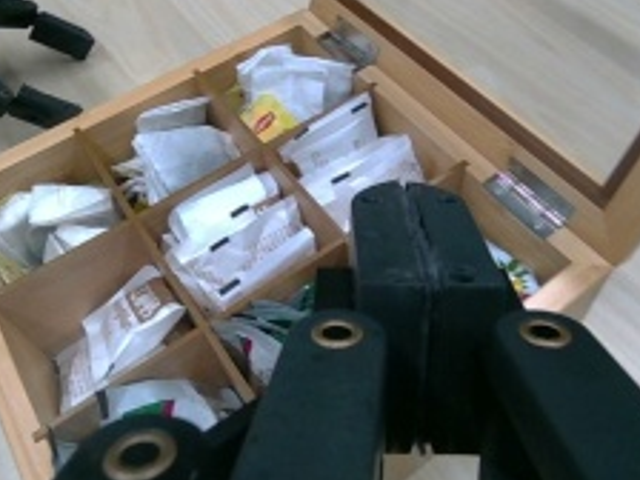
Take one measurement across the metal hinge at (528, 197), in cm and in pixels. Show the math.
Physical size ~ 3.6 cm
Edge pixels: (502, 173), (561, 227)
Size in the image = sqrt((561 - 502)**2 + (227 - 173)**2) = 80 px
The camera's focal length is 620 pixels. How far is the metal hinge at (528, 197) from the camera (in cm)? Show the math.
Distance from the camera = focal length * physical size / size in the image = 620 * 3.6 / 80 = 27.9 cm
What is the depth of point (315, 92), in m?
0.34
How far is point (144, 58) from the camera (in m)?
0.47
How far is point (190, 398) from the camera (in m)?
0.25
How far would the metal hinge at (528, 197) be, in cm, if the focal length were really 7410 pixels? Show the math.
Distance from the camera = focal length * physical size / size in the image = 7410 * 3.6 / 80 = 333.4 cm
